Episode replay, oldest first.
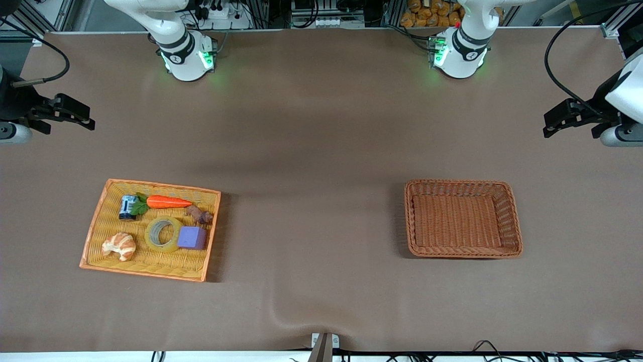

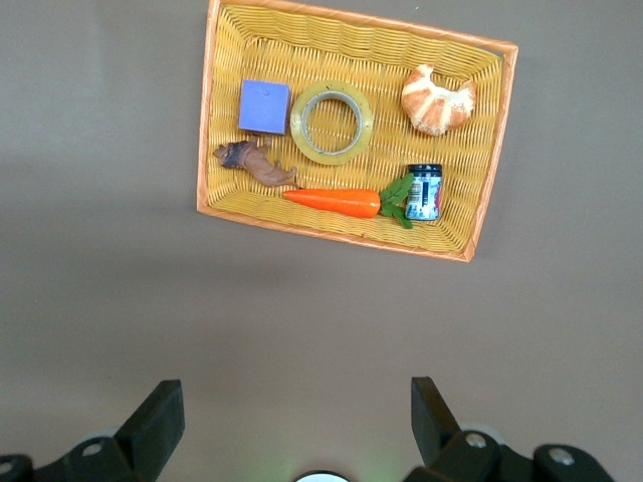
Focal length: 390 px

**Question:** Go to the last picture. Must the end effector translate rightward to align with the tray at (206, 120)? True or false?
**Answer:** False.

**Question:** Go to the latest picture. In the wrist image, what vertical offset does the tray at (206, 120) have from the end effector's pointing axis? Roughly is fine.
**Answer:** The tray at (206, 120) is 7 in up.

